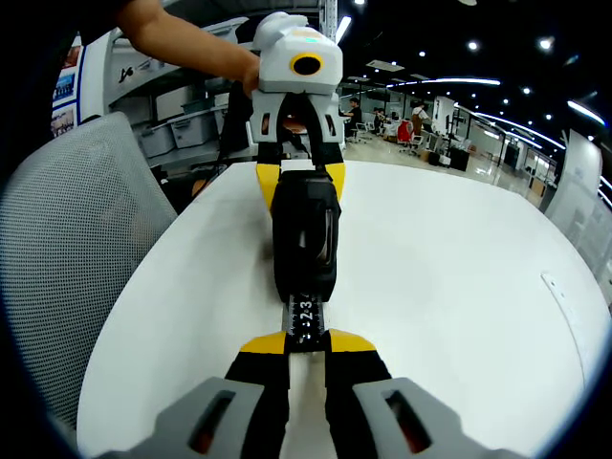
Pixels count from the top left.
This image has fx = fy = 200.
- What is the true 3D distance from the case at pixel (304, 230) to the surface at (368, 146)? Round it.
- approximately 454 centimetres
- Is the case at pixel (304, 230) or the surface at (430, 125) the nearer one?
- the case at pixel (304, 230)
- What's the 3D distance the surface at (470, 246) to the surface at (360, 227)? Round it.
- approximately 17 centimetres
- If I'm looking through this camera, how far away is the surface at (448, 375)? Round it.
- approximately 9 centimetres
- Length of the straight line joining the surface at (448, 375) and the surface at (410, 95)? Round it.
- approximately 675 centimetres
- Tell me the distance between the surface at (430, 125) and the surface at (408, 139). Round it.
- approximately 88 centimetres
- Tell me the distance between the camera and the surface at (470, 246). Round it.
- approximately 22 centimetres
